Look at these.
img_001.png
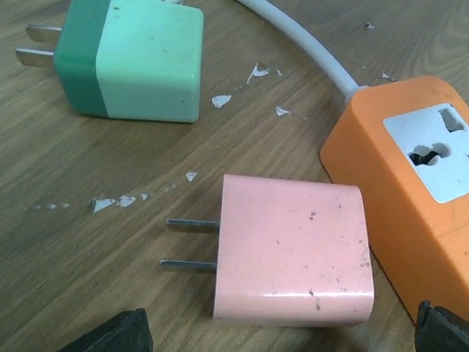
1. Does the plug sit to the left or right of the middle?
left
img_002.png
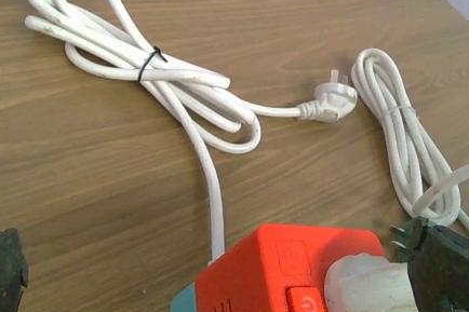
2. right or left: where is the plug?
right
